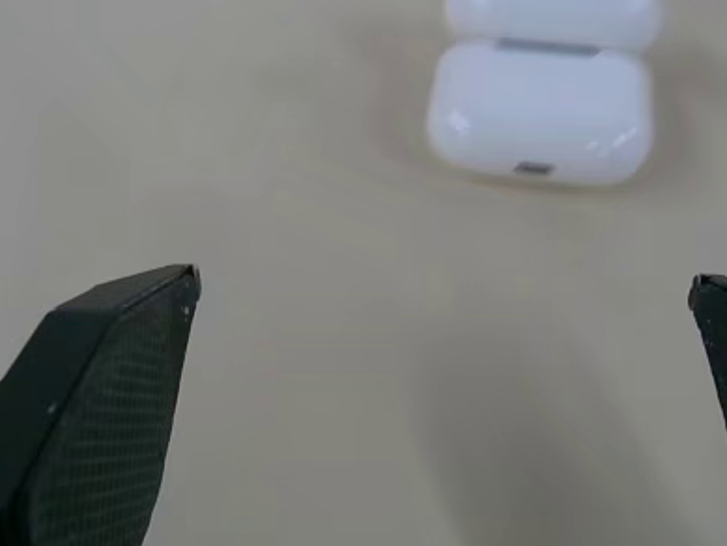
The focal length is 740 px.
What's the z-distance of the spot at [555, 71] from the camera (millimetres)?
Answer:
Around 169 millimetres.
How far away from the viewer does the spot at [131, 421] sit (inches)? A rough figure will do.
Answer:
Approximately 3 inches.
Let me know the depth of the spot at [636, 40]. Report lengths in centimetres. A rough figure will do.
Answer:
17 centimetres, roughly.
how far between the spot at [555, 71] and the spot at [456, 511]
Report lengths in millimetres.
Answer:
Approximately 101 millimetres.
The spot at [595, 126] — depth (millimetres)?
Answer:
The camera is 162 millimetres from the spot at [595, 126].
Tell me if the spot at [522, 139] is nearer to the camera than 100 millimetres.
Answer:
No.
